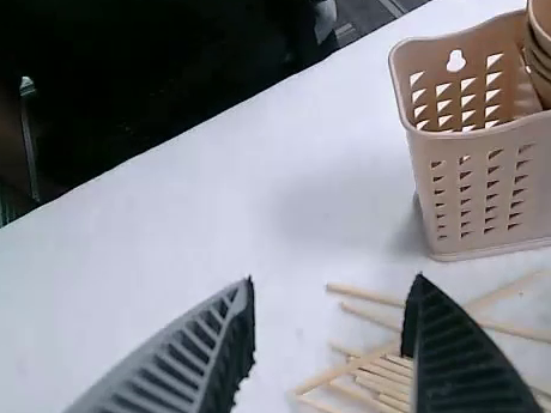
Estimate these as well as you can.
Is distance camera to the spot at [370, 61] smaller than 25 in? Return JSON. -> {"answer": true}
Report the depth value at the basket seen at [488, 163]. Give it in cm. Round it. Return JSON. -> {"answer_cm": 30}
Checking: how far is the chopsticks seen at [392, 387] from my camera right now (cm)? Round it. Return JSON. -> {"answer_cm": 35}
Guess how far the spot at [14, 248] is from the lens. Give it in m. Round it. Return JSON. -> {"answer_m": 0.52}
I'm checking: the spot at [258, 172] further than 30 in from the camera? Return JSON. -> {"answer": false}
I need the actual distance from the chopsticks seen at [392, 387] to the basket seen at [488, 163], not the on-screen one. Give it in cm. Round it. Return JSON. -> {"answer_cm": 16}
